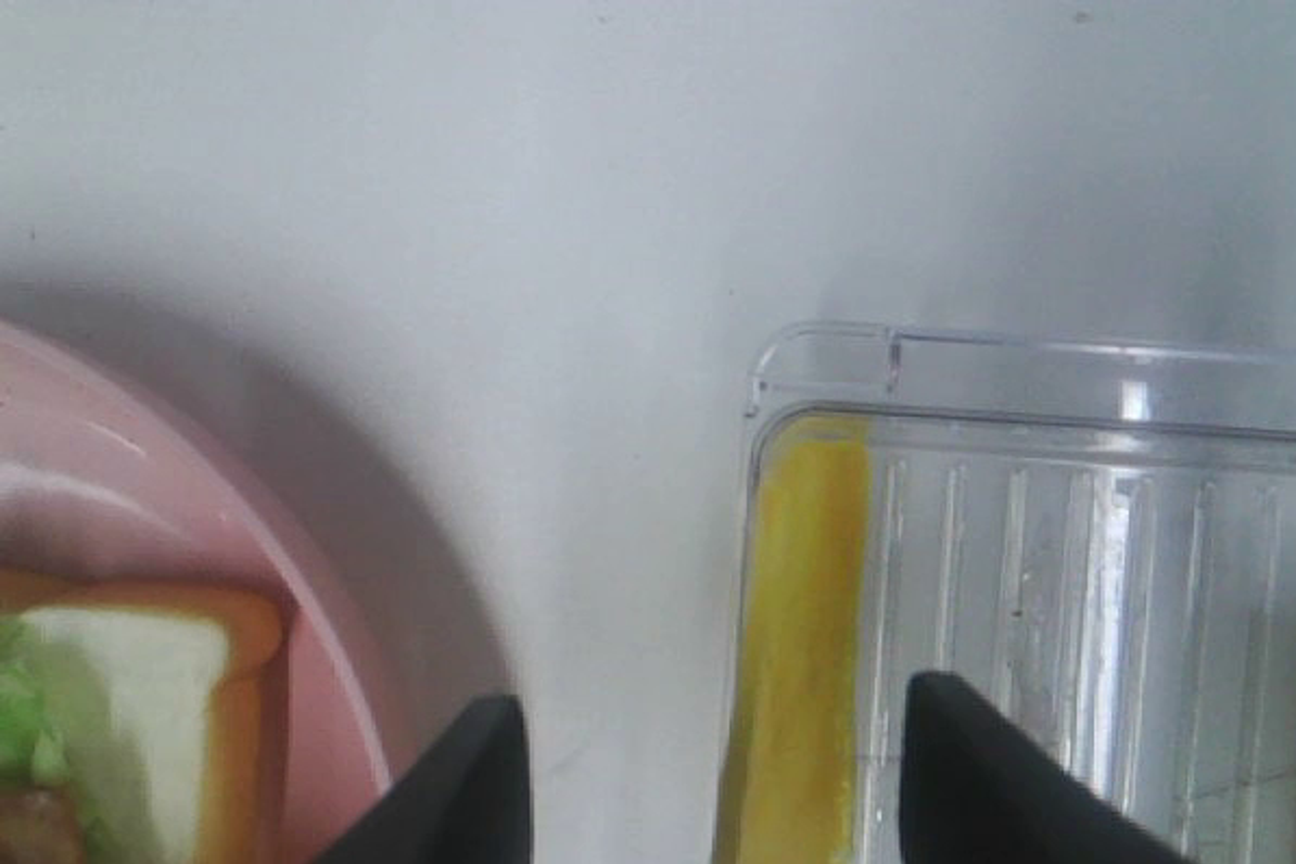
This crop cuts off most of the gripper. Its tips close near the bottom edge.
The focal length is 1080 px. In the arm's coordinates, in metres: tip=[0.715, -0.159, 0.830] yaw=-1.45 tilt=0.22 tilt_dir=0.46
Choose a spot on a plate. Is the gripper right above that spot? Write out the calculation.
Plate: at (118, 489)
Spot straight below the gripper: (743, 617)
Offset right in the image ≈ -0.113 m
Offset up in the image ≈ 0.023 m
Image right, in the arm's axes = (cos(yaw), sin(yaw)) = (cos(-1.45), sin(-1.45)) = (0.121, -0.993)
Image up, in the arm's axes = (-sin(yaw), cos(yaw)) = (0.993, 0.121)
Move = offset right · image right + offset up · image up = -0.113 · (0.121, -0.993) + 0.023 · (0.993, 0.121) = (0.009, 0.115) m
Goal = tip + move = (0.715, -0.159) + (0.009, 0.115) = (0.724, -0.044) m
Length of the move = √(0.009² + 0.115²) = 0.115 m
Lined up (within 0.02 m)? 0.115 ≥ 0.02, so no
